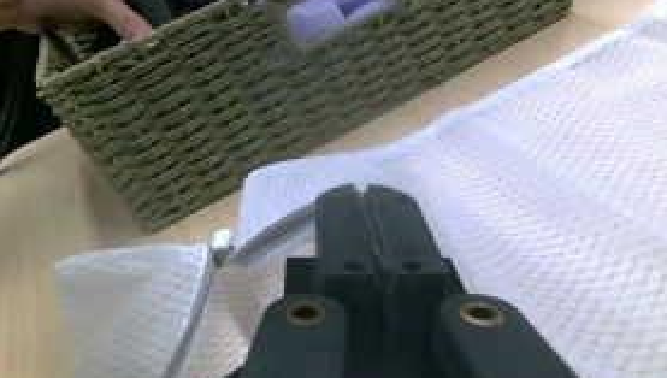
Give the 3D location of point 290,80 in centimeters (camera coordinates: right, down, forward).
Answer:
(-2.9, -7.2, 35.0)

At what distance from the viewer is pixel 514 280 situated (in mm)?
248

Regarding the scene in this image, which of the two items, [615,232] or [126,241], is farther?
[126,241]

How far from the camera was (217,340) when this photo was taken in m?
0.259

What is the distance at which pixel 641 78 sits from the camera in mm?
336

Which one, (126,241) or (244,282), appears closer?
(244,282)

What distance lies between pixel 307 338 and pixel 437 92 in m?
0.348

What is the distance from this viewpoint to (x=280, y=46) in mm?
337

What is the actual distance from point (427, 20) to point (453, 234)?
17.1 centimetres

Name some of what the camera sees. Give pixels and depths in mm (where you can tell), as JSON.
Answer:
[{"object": "basket", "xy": [311, 90], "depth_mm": 360}, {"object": "garment", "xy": [335, 10]}, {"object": "mesh bag", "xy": [627, 184]}]

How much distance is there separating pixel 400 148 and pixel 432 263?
266mm

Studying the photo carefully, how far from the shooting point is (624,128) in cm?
30.7

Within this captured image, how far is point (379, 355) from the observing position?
0.282ft

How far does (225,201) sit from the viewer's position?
0.363 meters

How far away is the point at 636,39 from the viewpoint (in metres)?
0.369

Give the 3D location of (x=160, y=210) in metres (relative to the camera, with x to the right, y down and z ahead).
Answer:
(-0.118, 0.015, 0.350)

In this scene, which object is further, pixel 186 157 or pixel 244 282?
pixel 186 157

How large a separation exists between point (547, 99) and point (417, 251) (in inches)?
11.46
